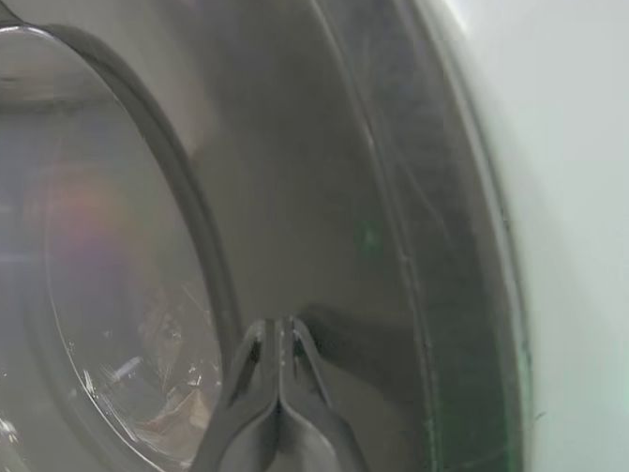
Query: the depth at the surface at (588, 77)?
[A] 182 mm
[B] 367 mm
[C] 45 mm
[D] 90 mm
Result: D
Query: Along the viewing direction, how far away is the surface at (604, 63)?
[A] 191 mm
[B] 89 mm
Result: B
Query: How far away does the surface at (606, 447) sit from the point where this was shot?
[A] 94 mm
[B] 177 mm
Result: A
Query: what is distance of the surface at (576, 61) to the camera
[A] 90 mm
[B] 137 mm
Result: A
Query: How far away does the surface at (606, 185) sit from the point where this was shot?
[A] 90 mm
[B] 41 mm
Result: A
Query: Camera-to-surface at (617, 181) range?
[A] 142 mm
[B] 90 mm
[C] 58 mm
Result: B
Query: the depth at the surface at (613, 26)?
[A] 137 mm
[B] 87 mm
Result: B
